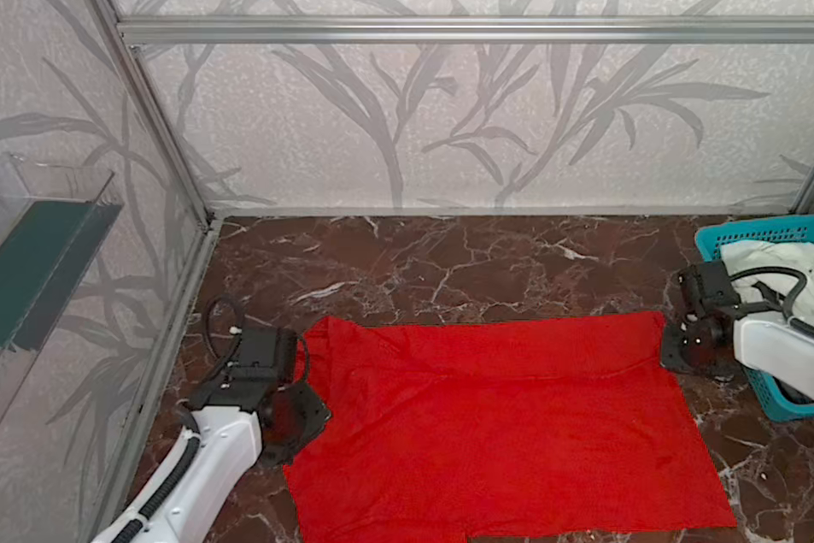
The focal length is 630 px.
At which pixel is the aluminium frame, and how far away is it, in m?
(130, 32), 0.964 m
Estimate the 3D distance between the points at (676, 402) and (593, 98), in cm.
53.1
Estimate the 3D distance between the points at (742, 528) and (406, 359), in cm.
54.5
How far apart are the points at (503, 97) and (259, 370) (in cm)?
64.8
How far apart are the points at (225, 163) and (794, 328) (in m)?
1.005
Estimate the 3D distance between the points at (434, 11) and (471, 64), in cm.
10.8
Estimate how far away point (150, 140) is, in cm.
110.1
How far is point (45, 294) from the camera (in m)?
0.647
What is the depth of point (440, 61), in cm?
104.0
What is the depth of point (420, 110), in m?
1.115
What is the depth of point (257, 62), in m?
1.036
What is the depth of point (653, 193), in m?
1.260
